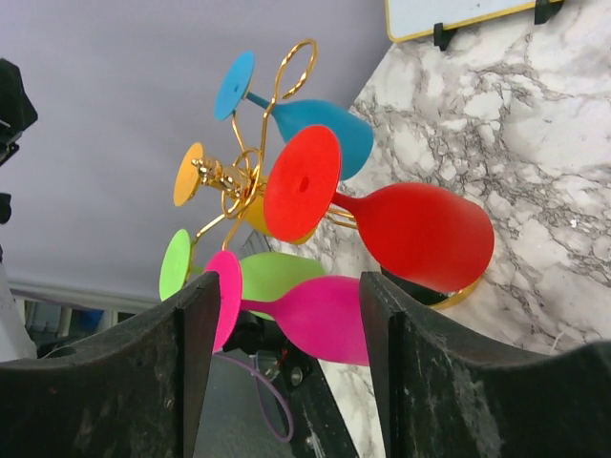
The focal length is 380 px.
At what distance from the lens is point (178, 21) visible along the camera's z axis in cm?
58.5

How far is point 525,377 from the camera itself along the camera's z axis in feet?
0.146

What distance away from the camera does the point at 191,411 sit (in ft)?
0.348

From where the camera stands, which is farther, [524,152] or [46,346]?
[46,346]

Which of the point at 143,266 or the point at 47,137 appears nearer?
the point at 47,137

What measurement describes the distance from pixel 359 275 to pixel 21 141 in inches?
23.38

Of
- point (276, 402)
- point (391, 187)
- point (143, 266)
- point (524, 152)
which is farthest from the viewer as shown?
point (143, 266)

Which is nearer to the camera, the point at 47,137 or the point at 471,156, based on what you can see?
the point at 471,156

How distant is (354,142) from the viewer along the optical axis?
0.430 m

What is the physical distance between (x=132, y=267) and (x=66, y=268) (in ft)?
0.418

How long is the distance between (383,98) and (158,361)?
0.659m

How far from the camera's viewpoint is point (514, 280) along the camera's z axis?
1.357 ft

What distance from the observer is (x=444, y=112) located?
0.548 metres

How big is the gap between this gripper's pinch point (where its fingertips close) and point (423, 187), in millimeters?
173

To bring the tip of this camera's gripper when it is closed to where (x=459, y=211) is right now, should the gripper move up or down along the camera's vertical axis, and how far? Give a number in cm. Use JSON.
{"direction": "up", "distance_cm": 3.3}

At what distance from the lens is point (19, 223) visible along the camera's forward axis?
2.267 feet

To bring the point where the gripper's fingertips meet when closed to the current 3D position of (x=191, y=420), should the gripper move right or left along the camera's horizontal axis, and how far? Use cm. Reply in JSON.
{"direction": "left", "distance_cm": 2.6}

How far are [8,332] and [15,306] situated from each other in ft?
0.103

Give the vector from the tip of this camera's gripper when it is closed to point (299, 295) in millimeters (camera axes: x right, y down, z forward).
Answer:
(0, 37, 175)

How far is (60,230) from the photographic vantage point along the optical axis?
727 millimetres

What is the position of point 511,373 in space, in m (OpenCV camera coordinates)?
(0.024, 0.017, 0.044)

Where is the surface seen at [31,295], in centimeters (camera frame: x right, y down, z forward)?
(-56.2, 13.2, 75.6)

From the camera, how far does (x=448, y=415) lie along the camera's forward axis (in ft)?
0.201

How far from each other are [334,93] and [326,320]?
0.555m

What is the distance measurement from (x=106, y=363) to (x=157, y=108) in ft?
2.213

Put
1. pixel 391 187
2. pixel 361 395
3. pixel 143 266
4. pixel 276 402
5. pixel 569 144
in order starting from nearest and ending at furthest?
1. pixel 391 187
2. pixel 569 144
3. pixel 361 395
4. pixel 276 402
5. pixel 143 266

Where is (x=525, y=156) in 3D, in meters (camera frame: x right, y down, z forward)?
(0.257, -0.087, 0.438)
